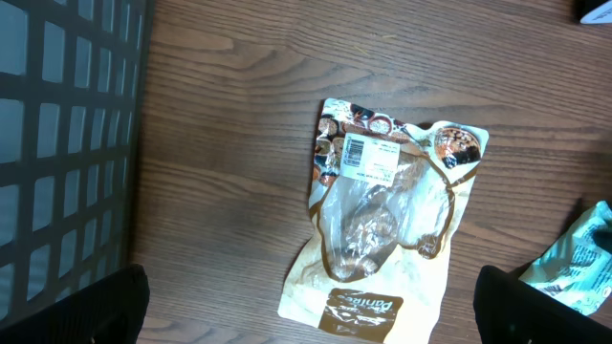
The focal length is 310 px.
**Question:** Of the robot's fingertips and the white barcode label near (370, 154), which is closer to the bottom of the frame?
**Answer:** the robot's fingertips

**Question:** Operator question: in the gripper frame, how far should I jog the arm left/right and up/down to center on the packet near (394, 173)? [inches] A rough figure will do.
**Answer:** right 3in / down 2in

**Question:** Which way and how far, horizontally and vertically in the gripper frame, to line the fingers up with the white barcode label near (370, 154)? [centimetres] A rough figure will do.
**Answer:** right 6cm / down 3cm

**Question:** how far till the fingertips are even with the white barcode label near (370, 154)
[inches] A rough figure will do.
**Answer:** around 7in

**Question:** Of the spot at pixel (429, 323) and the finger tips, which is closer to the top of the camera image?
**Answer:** the finger tips

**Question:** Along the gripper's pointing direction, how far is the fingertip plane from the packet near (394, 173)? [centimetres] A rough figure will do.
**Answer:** around 18cm

